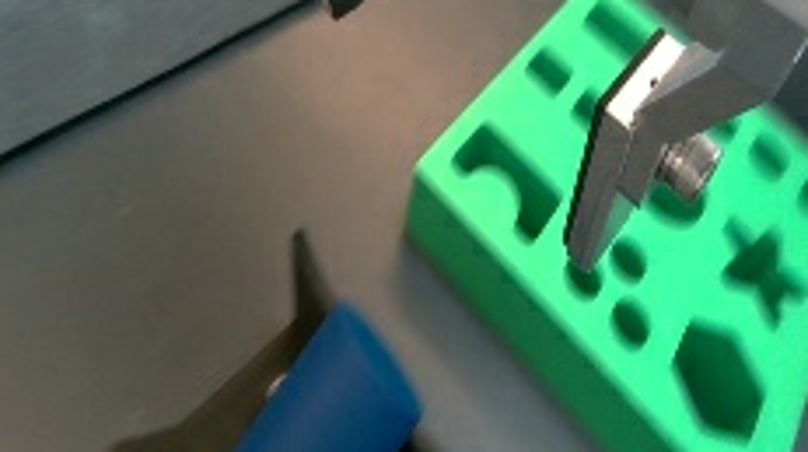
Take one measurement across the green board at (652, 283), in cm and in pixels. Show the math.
Physical span ≈ 24.5 cm
Endpoints: (553, 389), (796, 132)
Apparent span = √((796 - 553)² + (389 - 132)²) = 354 px
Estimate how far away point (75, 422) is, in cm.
27.2
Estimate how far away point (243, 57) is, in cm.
39.7
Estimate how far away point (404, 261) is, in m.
0.350
